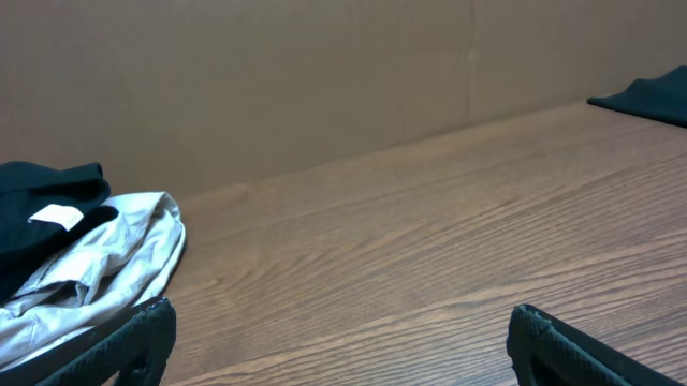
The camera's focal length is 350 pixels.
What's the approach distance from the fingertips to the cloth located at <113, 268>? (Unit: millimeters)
214 mm.

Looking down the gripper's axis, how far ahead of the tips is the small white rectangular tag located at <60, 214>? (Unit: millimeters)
211 mm.

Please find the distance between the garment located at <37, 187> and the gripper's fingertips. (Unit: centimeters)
43.6 cm.

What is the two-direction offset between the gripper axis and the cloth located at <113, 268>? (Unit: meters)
0.238 m to the left; 0.153 m down.

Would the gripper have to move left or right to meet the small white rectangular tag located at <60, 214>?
Left.

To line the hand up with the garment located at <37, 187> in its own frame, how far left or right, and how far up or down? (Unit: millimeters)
334 mm to the left; 86 mm down.

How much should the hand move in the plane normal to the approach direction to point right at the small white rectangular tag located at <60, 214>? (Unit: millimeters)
267 mm to the left; 88 mm down.

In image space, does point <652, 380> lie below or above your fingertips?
Below.

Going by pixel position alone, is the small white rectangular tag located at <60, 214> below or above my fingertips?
Above.

